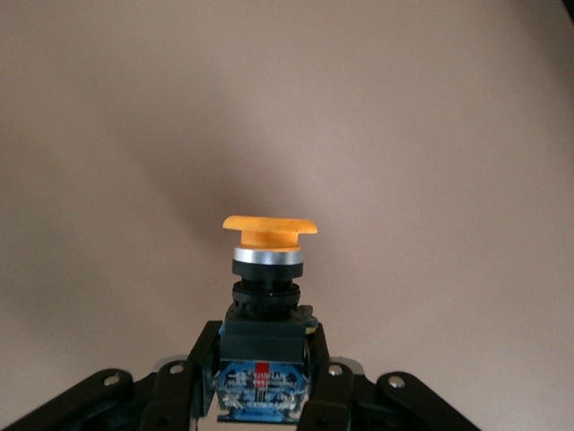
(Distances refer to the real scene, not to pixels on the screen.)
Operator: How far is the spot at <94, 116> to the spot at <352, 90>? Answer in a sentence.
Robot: Between the spot at <94, 116> and the spot at <352, 90>, the distance is 248 mm.
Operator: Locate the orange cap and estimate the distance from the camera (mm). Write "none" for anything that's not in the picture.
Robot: <269, 224>, 148 mm
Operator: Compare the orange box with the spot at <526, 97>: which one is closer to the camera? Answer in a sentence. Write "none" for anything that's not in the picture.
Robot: none
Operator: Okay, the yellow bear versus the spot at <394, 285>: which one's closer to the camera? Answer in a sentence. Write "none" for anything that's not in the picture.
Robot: none
